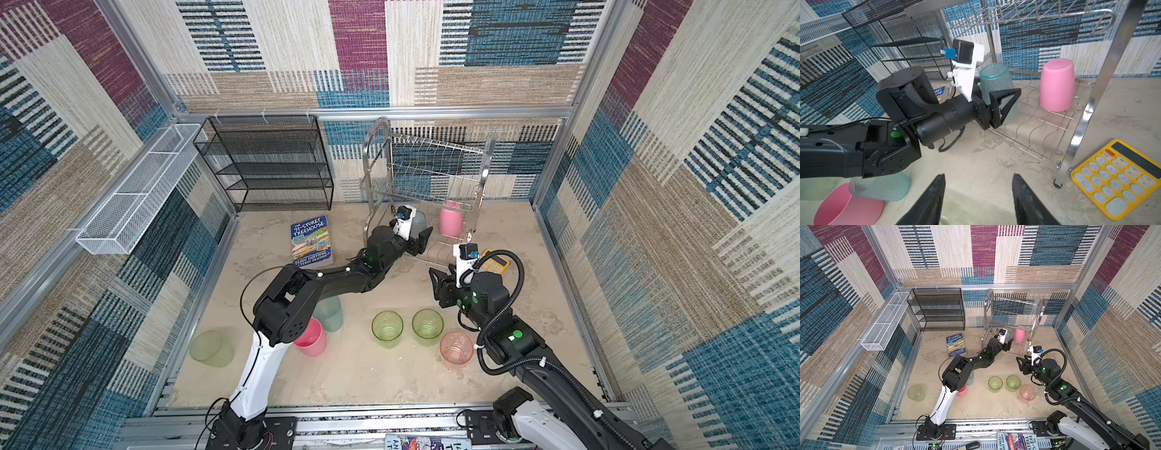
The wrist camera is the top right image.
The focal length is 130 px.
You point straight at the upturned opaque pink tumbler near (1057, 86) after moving 18.0 cm right and 0.6 cm up.
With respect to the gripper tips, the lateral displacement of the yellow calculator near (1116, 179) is 26.6 cm right.
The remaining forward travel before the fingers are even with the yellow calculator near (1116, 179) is 9.7 cm.
